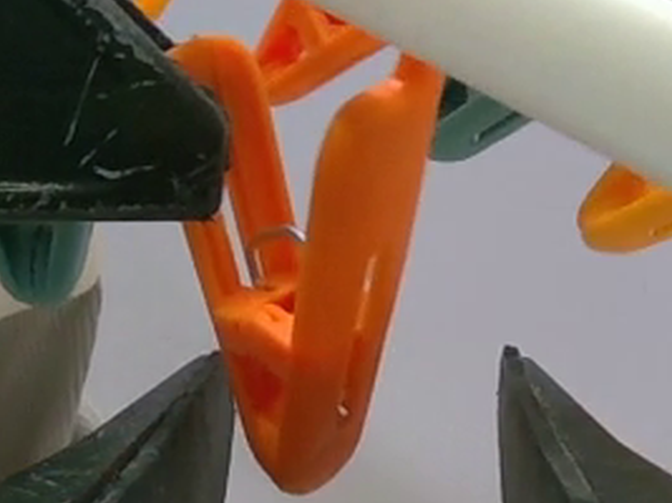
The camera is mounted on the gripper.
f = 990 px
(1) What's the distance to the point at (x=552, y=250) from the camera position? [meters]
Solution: 0.395 m from the camera.
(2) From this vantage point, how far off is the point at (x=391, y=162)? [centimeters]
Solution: Maybe 10.5 cm.
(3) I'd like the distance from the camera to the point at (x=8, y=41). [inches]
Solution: I'd estimate 4.0 in.
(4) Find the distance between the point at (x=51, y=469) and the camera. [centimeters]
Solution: 10.2 cm or so.
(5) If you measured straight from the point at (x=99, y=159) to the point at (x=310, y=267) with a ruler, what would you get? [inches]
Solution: approx 1.0 in
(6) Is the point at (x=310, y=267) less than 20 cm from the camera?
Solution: yes
